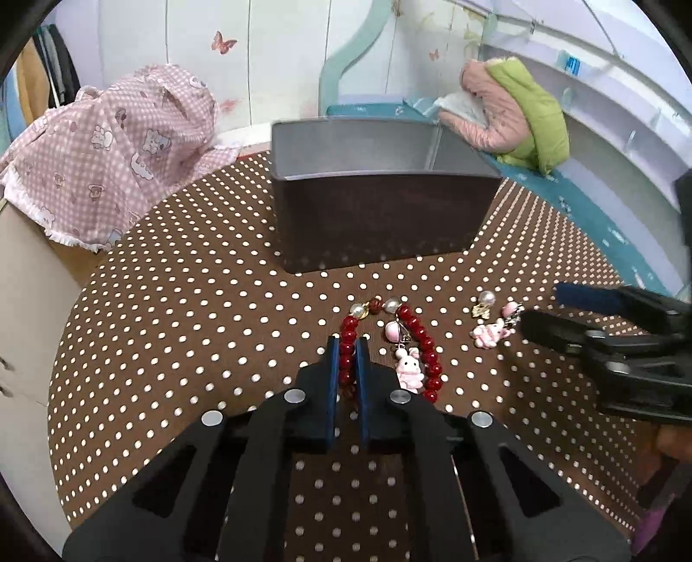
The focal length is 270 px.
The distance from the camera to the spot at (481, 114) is 1.001 meters.
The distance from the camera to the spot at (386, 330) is 0.142 meters.
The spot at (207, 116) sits 0.803 meters from the camera.
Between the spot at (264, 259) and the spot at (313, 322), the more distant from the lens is the spot at (264, 259).
